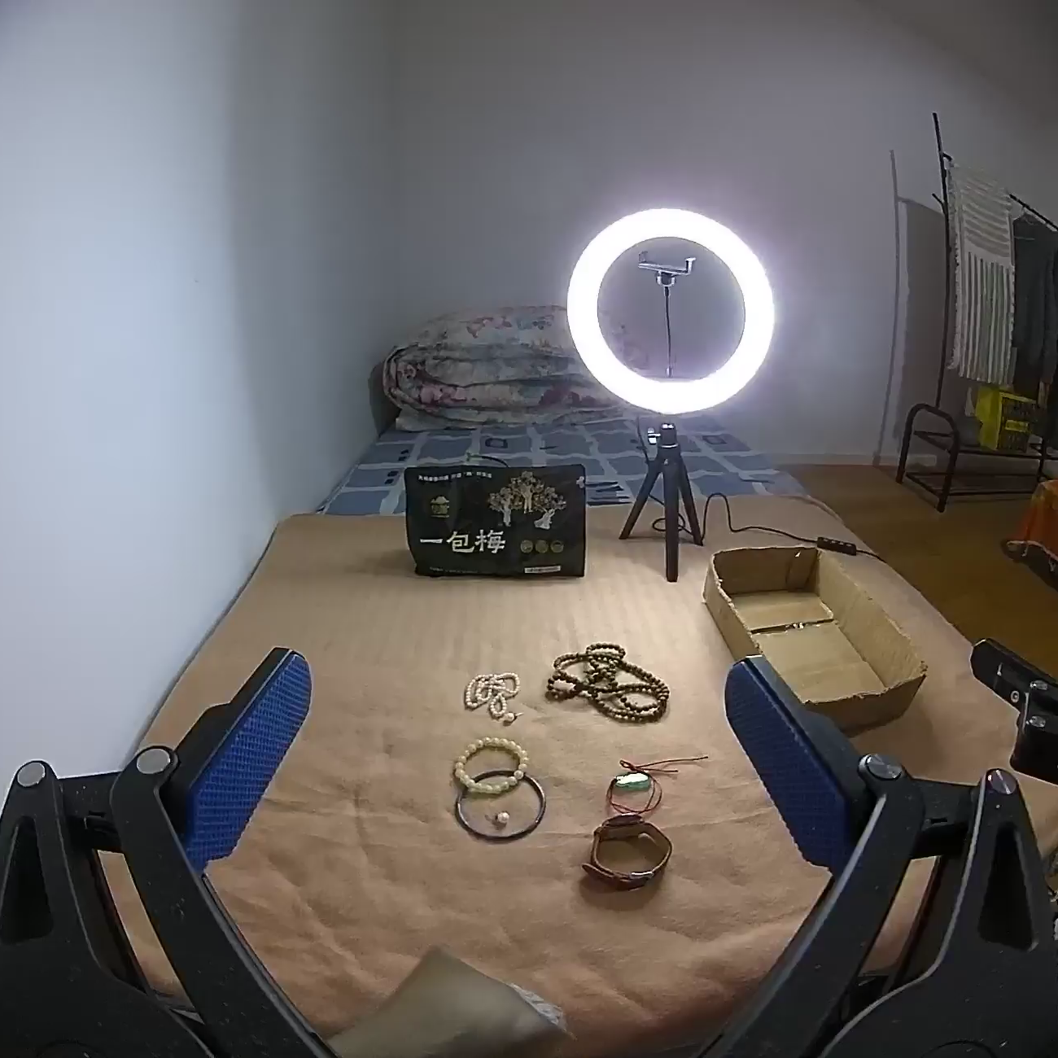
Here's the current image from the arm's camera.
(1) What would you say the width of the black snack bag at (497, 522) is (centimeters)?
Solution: 14.9 cm
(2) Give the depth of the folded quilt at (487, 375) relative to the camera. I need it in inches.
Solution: 53.0 in
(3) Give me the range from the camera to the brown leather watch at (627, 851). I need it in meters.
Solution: 0.301 m
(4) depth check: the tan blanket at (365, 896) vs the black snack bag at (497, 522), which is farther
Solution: the black snack bag
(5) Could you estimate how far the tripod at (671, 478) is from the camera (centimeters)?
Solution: 64.5 cm
